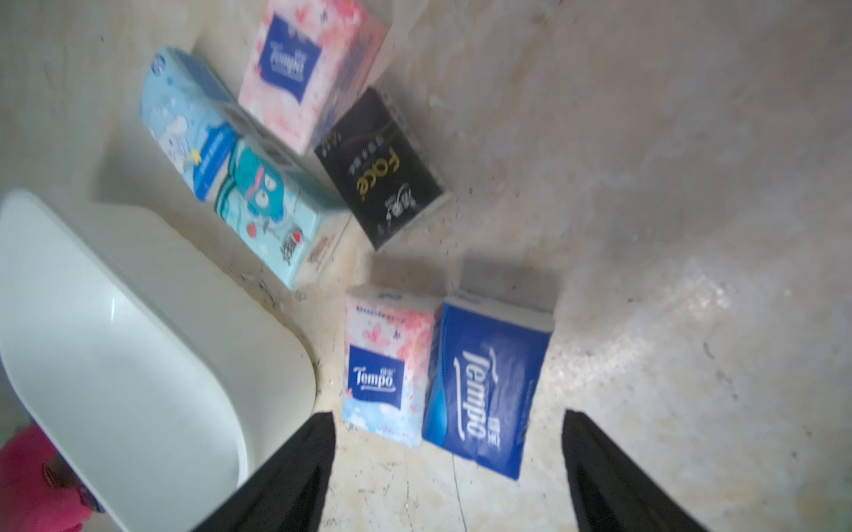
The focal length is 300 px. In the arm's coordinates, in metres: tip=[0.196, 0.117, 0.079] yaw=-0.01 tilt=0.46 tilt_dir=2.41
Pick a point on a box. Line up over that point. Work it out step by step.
Box: at (317, 39)
Going straight down, the gripper lands at: (471, 363)
Error right in the image ≈ -0.080 m
Error up in the image ≈ 0.140 m
Image right, in the arm's axes = (cos(yaw), sin(yaw)) = (cos(-0.01), sin(-0.01)) = (1.000, -0.010)
Image up, in the arm's axes = (-sin(yaw), cos(yaw)) = (0.010, 1.000)
Move = error right × image right + error up × image up = -0.080 × (1.000, -0.010) + 0.140 × (0.010, 1.000) = (-0.079, 0.141) m
Goal = tip + move = (0.196, 0.117) + (-0.079, 0.141) = (0.117, 0.258) m
Distance to move = √((-0.079)² + 0.141²) = 0.162 m
Already lined up (within 0.02 m)? 0.162 ≥ 0.02, so no
